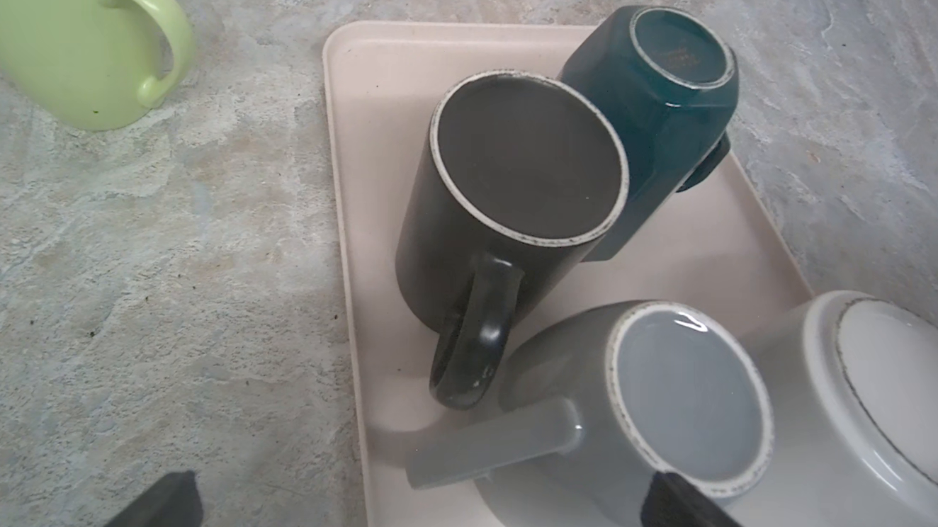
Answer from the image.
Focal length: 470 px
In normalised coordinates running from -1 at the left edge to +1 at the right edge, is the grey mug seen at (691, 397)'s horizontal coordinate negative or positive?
positive

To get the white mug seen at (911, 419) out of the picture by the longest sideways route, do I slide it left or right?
left

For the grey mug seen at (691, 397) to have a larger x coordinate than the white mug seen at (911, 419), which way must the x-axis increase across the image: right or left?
left

